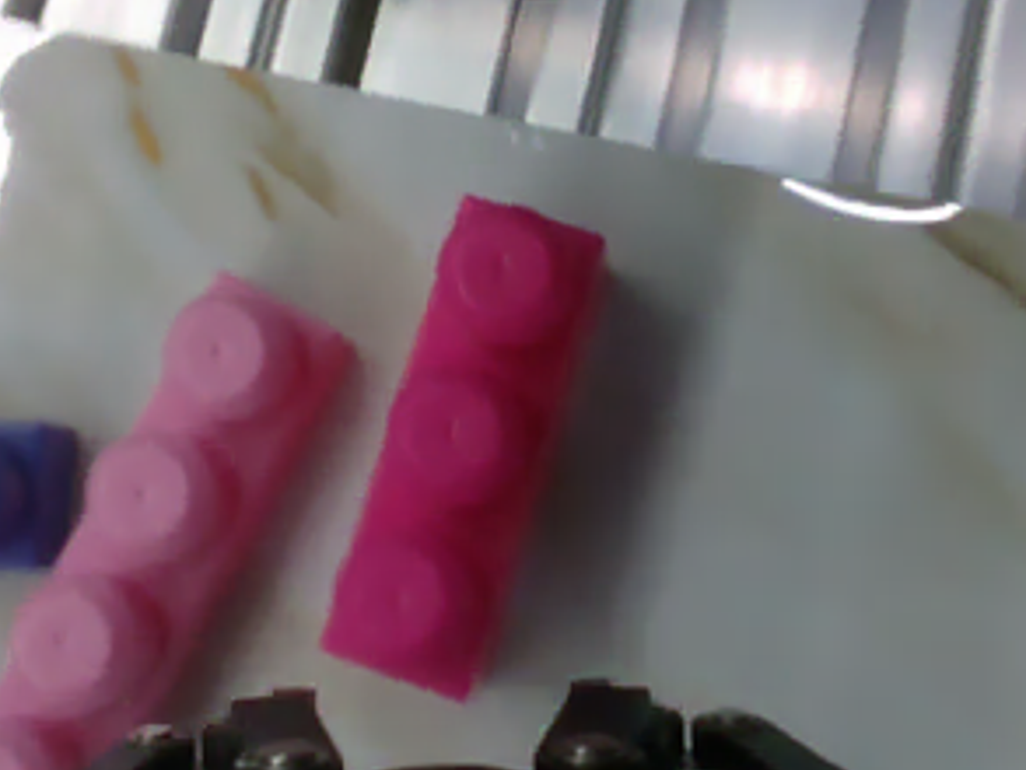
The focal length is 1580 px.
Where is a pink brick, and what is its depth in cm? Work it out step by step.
Location: (474, 418)
Edge pixels: (396, 676), (539, 219)
Apparent span = sqrt((539 - 396)**2 + (676 - 219)**2) = 479 px
Real span ~ 8.8 cm
Distance = focal length * real span / apparent span = 1580 * 8.8 / 479 = 29.0 cm
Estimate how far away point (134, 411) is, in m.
0.36
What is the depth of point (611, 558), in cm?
34.0
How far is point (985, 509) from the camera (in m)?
0.33
